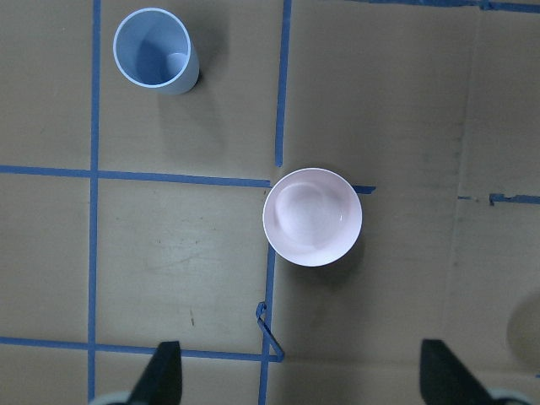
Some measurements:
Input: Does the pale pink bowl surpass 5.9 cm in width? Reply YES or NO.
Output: YES
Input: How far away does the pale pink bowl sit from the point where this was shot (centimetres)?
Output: It's about 51.1 cm away.
